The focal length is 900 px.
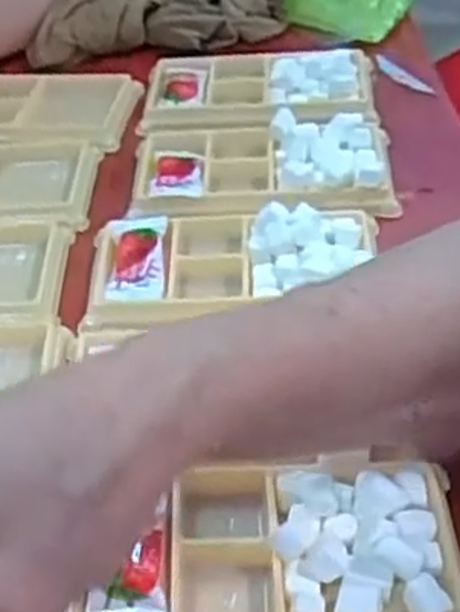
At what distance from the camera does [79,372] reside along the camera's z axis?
228 mm

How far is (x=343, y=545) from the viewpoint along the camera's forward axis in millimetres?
301

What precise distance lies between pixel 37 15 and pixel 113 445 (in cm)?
47.1

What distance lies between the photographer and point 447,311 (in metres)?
0.270

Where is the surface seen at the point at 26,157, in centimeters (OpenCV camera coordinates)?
(-11.9, -8.6, 52.9)

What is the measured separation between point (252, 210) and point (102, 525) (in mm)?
283

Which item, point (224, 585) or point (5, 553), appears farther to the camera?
point (224, 585)

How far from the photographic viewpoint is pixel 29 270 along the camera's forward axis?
0.461 m

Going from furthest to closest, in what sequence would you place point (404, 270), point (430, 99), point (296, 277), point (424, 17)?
1. point (424, 17)
2. point (430, 99)
3. point (296, 277)
4. point (404, 270)

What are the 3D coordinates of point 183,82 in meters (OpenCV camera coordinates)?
(-0.030, -0.136, 0.579)

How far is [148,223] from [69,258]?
47 millimetres

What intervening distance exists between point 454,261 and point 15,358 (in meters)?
0.206

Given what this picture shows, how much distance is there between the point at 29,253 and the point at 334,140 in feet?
0.576

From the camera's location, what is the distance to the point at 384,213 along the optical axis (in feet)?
1.562

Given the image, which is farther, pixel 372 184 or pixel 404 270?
pixel 372 184

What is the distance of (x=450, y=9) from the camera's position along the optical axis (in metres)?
1.110

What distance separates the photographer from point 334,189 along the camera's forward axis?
0.471 m

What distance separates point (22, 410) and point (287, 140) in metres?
0.323

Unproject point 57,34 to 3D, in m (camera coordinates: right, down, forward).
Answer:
(-0.116, -0.178, 0.616)

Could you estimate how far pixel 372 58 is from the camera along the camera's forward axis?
23.84 inches

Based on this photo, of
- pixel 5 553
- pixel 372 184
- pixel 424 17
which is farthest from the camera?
pixel 424 17

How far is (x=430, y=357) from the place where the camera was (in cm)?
26.9

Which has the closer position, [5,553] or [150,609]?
[5,553]
